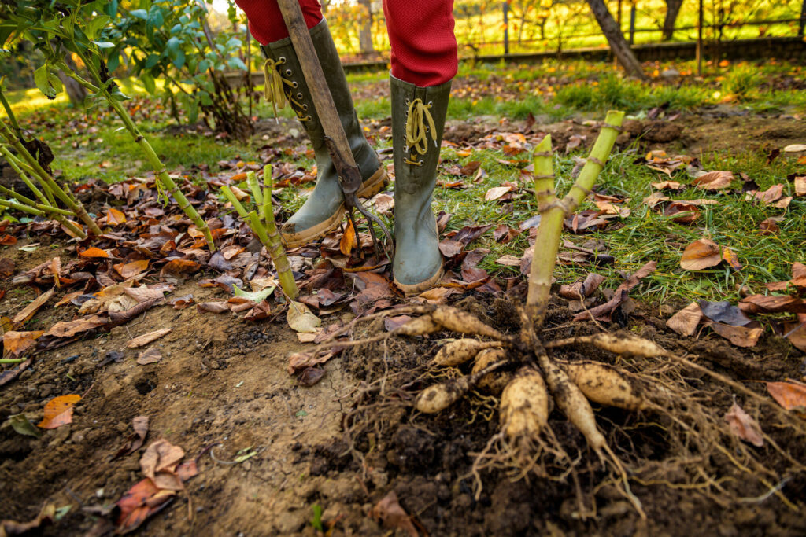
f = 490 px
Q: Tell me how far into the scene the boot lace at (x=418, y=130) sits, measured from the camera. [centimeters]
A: Around 74.5 cm.
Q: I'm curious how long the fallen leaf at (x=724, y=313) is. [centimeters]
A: My estimate is 7.4 cm.
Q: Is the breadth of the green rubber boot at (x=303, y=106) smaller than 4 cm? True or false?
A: false
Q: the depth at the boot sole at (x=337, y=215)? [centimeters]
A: I'd estimate 86.4 cm.
